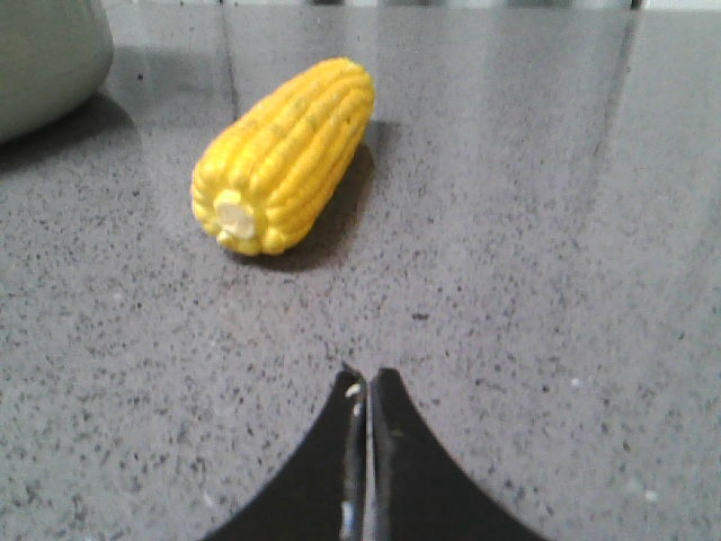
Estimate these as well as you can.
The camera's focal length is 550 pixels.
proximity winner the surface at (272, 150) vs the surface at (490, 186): the surface at (272, 150)
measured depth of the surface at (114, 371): 181 mm
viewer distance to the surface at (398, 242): 239 mm
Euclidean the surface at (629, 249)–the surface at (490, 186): 74 mm
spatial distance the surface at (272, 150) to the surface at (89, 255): 93 mm
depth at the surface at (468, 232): 245 mm
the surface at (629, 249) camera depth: 232 mm
